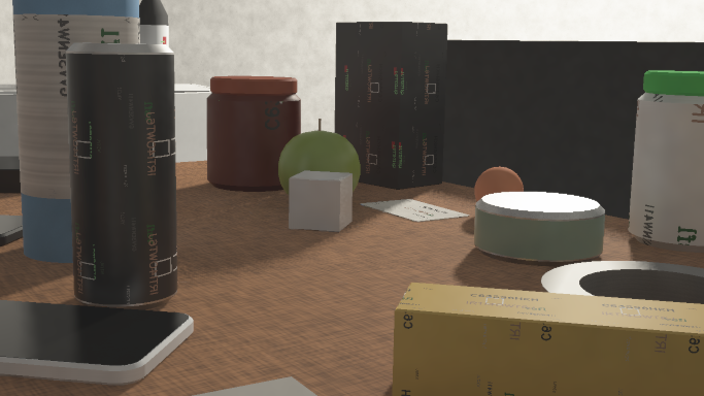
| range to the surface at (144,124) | 430 mm |
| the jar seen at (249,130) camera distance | 797 mm |
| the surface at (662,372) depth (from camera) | 318 mm |
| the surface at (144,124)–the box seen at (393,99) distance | 429 mm |
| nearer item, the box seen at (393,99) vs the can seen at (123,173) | the can |
